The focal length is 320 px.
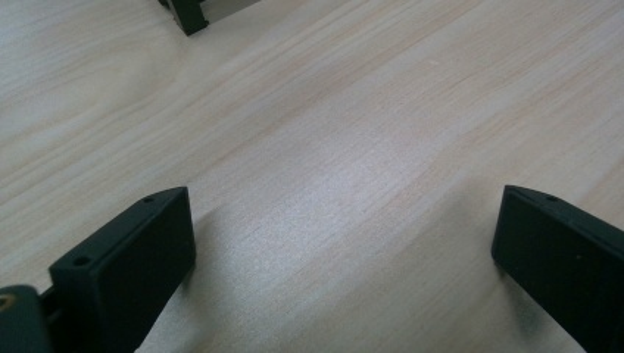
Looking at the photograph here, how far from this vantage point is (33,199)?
139 millimetres

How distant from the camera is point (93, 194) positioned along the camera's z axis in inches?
5.47

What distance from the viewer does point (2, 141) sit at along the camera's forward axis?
0.15m

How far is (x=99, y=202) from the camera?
5.42 inches
